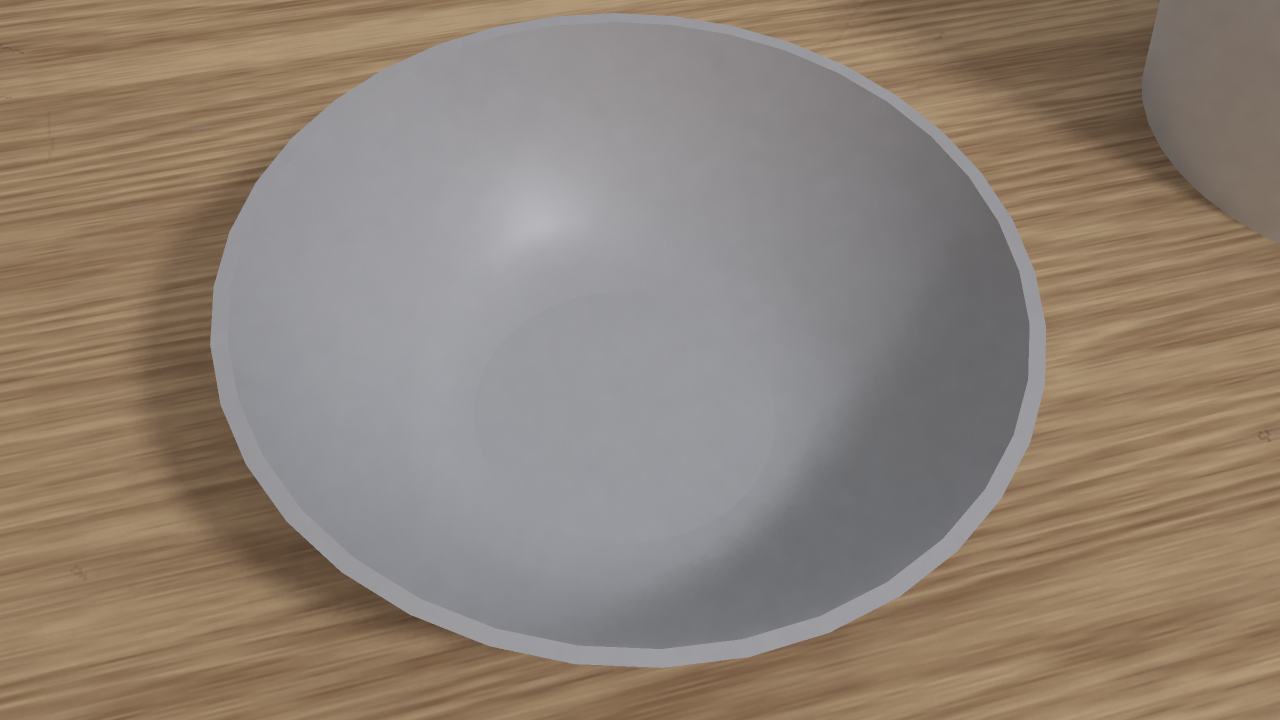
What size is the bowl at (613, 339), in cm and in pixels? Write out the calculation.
Actual size: about 14.9 cm
Edge pixels: (212, 322), (1045, 358)
Size in the image = sqrt((1045 - 212)^2 + (358 - 322)^2) = 834 px
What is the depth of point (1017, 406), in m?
0.227
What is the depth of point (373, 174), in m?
0.271
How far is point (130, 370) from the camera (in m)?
0.278
